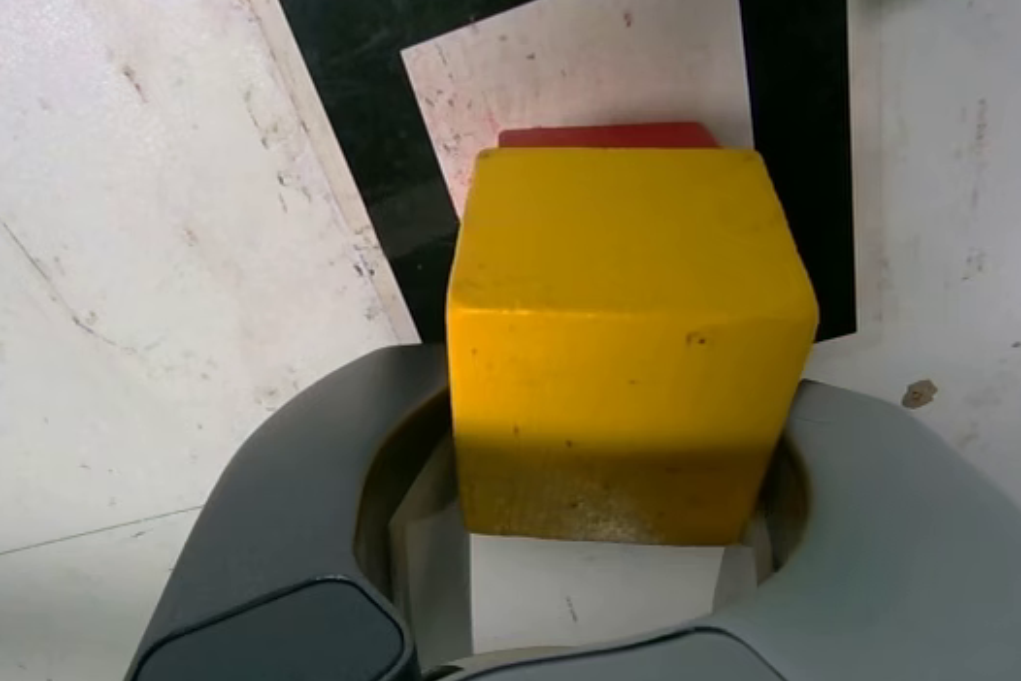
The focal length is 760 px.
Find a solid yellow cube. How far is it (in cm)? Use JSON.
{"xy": [631, 297], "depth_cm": 8.3}
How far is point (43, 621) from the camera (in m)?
0.254
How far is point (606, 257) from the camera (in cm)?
8.8
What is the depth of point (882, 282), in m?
0.167
